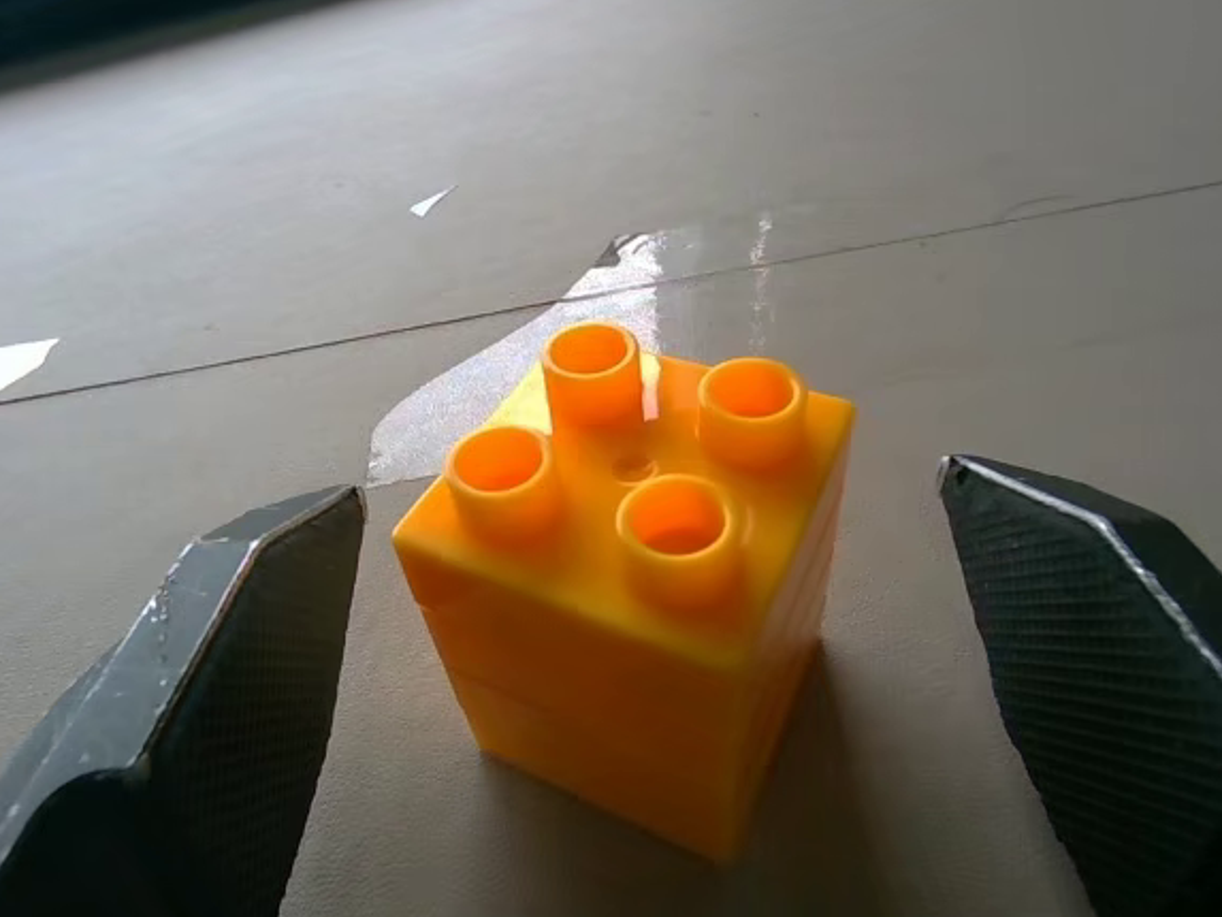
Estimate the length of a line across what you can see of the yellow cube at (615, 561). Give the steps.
Physical size: about 5.0 cm
Edges: (533, 772), (694, 363)
Size in pixels = sqrt((694 - 533)^2 + (772 - 363)^2) = 440 px
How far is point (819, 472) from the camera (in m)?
0.079
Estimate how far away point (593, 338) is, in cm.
8.8
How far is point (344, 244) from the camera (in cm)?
20.4
